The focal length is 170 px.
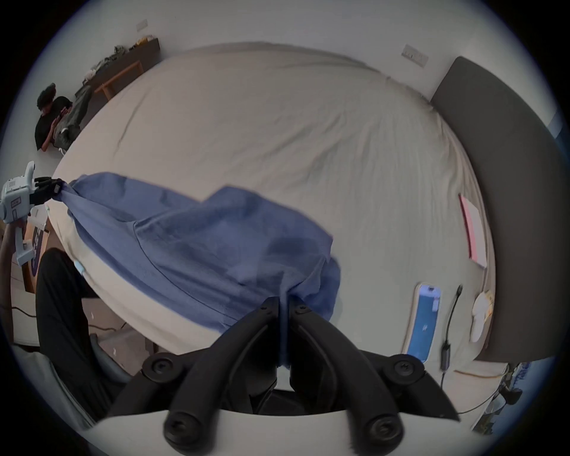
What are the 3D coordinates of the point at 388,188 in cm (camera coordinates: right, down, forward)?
(20.7, -8.1, 29.2)

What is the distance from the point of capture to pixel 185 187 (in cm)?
25.4

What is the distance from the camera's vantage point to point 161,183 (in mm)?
253

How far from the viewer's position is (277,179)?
0.272 meters

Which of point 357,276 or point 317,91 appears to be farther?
point 317,91

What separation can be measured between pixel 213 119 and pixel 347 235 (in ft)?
1.253

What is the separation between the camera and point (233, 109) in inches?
13.18

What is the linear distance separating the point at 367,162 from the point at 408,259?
0.689ft

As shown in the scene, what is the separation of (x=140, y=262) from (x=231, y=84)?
1.806ft

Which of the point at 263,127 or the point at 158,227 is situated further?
the point at 263,127

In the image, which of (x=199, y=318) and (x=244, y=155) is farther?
(x=244, y=155)

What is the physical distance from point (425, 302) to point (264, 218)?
33.0cm

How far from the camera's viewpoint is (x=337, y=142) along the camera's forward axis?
319 mm

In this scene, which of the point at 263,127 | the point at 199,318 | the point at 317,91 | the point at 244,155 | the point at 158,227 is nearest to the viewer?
the point at 199,318

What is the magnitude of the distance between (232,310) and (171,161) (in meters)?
0.297

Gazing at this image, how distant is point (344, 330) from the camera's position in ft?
0.667

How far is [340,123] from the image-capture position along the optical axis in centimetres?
34.6

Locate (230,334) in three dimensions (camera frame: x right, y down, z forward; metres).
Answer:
(-0.026, 0.050, 0.067)

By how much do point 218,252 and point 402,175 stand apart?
1.322 ft

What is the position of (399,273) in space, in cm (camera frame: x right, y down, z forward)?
(19.4, 7.7, 23.7)

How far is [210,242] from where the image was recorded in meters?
0.223

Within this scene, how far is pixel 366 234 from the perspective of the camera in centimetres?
25.4

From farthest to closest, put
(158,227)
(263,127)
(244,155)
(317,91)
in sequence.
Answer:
(317,91)
(263,127)
(244,155)
(158,227)
